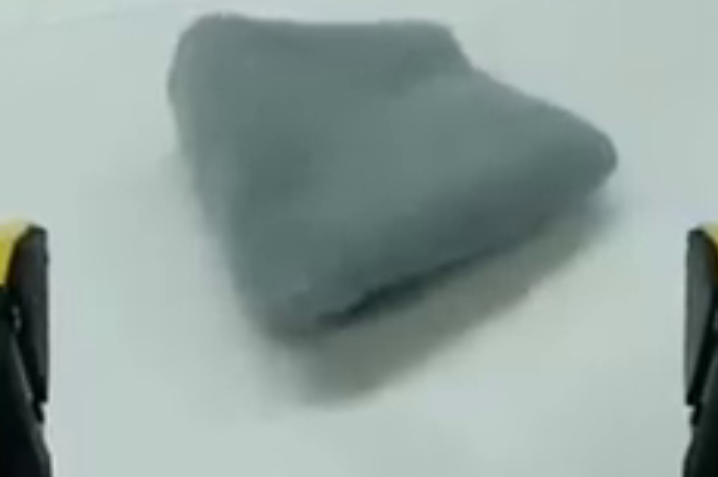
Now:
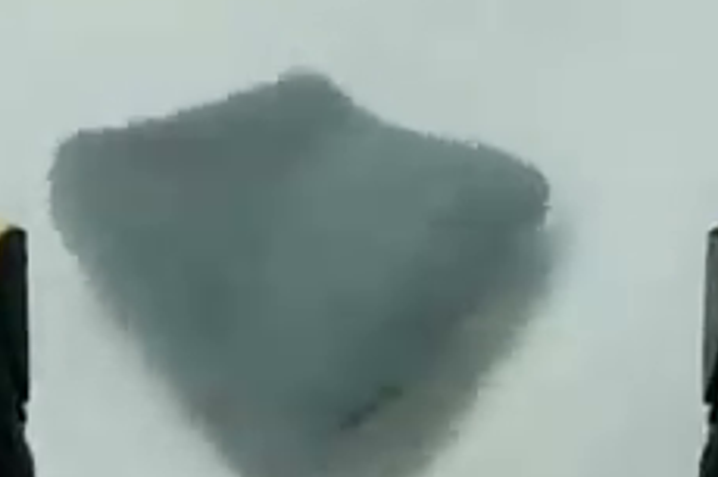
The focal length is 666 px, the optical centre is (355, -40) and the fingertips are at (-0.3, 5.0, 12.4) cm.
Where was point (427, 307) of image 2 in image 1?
[476, 222]
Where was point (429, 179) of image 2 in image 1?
[509, 122]
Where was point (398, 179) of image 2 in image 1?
[481, 116]
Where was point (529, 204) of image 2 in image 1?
[595, 163]
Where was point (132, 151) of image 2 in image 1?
[257, 39]
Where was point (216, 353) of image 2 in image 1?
[274, 216]
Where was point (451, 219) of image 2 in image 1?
[520, 158]
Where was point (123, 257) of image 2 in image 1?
[218, 118]
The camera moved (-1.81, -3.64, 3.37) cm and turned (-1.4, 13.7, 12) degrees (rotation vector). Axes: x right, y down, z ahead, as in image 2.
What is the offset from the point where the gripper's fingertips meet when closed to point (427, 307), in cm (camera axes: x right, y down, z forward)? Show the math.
In image 1: (476, 222)
Lens distortion: too large to triangulate
Depth ≈ 22.4 cm
Right of the camera ≈ 2.7 cm
Down from the camera ≈ 13.0 cm
From the fingertips = (right, down, depth) − fingertips = (2.7, 13.0, 22.4) − (-0.3, 5.0, 12.4) = (3.0, 8.0, 10.0) cm
Is that point where the fingertips would close? no
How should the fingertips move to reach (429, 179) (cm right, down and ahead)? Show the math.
In image 1: (509, 122)
Lens distortion: small
With the camera's turn undone = (509, 122) rotated by (1.4, -13.7, -12) degrees = (375, 82)
Shift in y = 82 − 179 = -97 px
Pixels from centre = 82 − (-40) = 122 px
Depth = (focal length × move down − pixels from centre × move ahead) ÷ shift = (666 × (-3.64) − 122 × 3.37) ÷ (-97) = (-2424.24 − 411.14) ÷ (-97) = -2835.38 ÷ (-97) = 29.2 cm
Right of the camera ≈ 3.4 cm
Down from the camera ≈ 10.0 cm
From the fingertips = (right, down, depth) − fingertips = (3.4, 10.0, 29.2) − (-0.3, 5.0, 12.4) = (3.7, 5.0, 16.8) cm
Is that point where the fingertips would close? no
